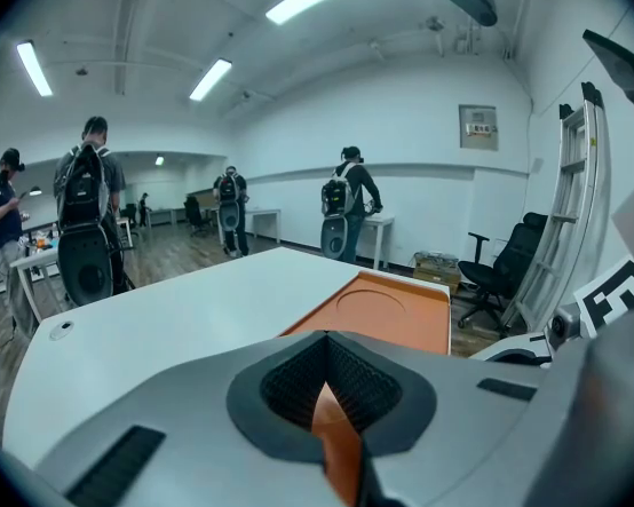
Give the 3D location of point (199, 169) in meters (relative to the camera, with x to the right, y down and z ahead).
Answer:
(-3.973, -2.781, 4.882)

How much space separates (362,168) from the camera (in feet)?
5.406

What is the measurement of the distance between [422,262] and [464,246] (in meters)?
0.595

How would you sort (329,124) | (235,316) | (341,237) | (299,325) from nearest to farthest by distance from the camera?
(299,325), (235,316), (341,237), (329,124)

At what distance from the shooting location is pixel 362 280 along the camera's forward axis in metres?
0.255

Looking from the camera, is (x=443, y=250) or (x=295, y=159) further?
(x=295, y=159)

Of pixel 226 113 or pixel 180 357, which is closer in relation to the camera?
pixel 180 357

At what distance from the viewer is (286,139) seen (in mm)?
2839

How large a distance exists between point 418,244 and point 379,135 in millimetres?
1567

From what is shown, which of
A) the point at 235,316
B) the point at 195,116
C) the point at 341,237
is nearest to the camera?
the point at 235,316

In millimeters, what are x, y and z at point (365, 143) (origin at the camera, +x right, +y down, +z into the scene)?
(666, -1527, 2100)

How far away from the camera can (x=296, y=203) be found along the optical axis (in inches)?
124.29

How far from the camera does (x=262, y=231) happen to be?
3.977 metres

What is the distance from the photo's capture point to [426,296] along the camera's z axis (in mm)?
205

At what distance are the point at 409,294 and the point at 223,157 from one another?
514.6cm

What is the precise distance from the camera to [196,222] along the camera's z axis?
166.29 inches

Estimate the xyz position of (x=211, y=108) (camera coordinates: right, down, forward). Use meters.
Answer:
(-2.505, -3.357, 2.949)

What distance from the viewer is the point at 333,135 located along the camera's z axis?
2328 mm

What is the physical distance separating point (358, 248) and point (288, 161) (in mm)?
2025

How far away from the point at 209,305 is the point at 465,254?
254.8 cm

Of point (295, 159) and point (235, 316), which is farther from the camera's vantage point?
point (295, 159)

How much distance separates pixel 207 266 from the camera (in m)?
2.386

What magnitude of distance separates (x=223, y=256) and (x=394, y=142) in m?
3.111
